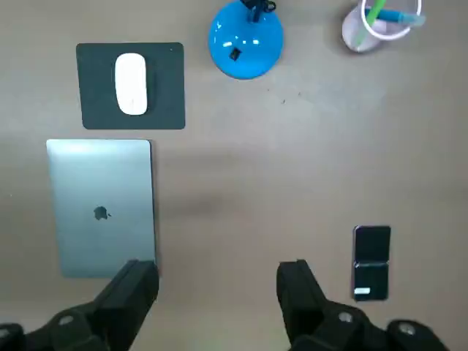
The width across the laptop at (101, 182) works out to 8.3 inches.
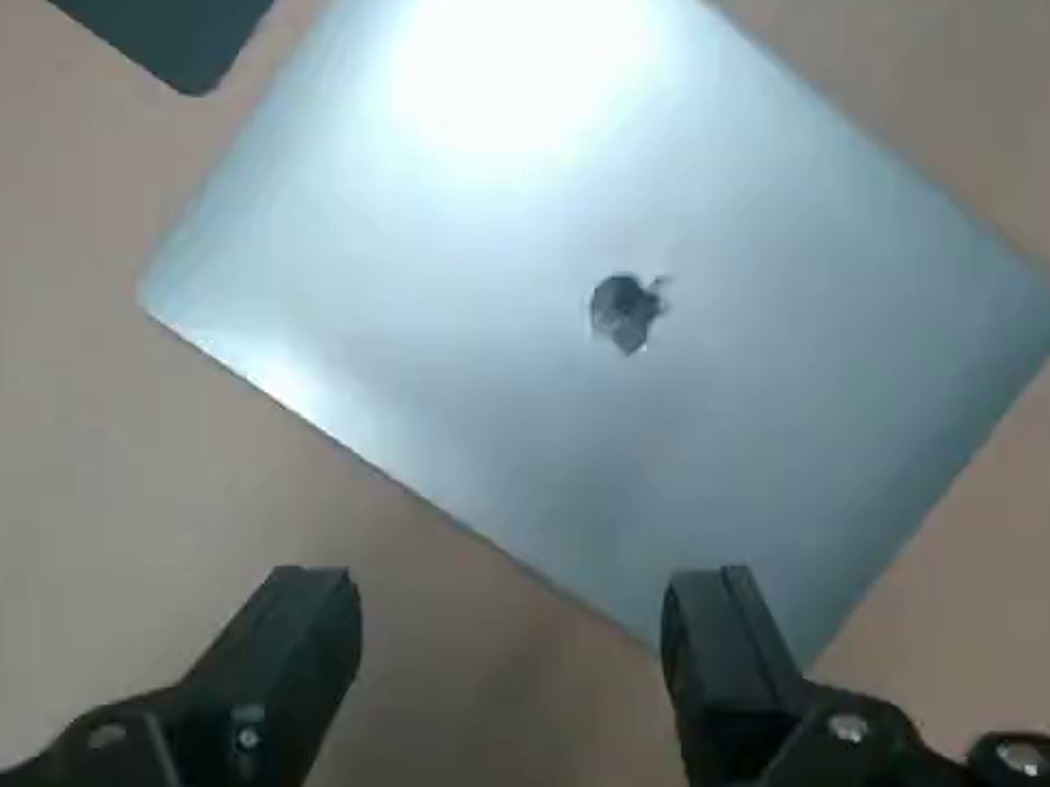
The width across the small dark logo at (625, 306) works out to 1.0 inches.
